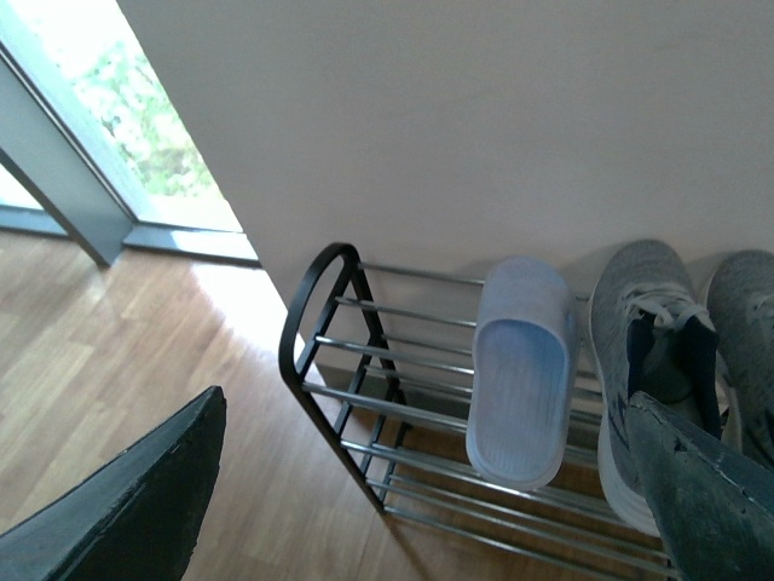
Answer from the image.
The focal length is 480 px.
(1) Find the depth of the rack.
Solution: 53.6 centimeters.
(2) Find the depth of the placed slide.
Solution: 45.0 centimeters.
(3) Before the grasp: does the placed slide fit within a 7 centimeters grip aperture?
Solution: No.
